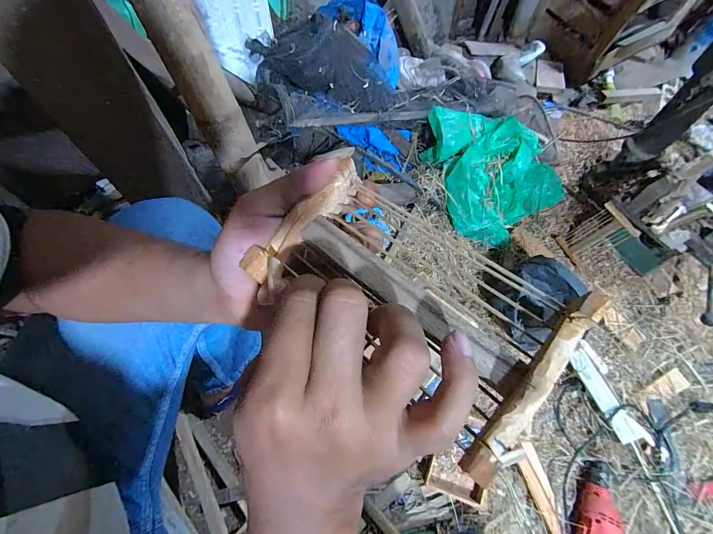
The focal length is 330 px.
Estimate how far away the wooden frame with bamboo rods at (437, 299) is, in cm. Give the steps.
Opposite edges: (246, 252), (529, 428)
Physical span ≈ 17.8 cm
Span in the image = √((529 - 246)² + (428 - 252)²) = 333 px
Depth = focal length · physical span / span in the image = 330 · 17.8 / 333 = 17.6 cm
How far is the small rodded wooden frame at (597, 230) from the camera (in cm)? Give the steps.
Opposite edges: (566, 256), (626, 216)
Physical span ≈ 18.3 cm
Span in the image = √((626 - 566)² + (256 - 216)²) = 72 px
Depth = focal length · physical span / span in the image = 330 · 18.3 / 72 = 83.9 cm
